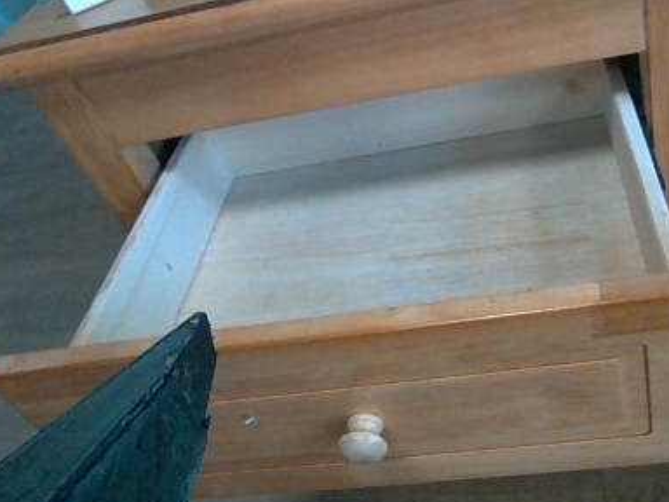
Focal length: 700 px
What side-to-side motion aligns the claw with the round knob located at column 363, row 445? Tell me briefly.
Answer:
41 millimeters to the left or so.
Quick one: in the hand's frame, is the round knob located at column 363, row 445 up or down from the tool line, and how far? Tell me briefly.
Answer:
Jog 219 millimeters down.
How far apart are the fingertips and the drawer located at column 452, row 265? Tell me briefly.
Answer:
Close to 382 millimeters.
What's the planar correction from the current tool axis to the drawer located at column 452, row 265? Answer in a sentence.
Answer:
Move the gripper 7 millimeters to the right and 225 millimeters down.
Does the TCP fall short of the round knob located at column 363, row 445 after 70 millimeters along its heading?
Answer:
Yes
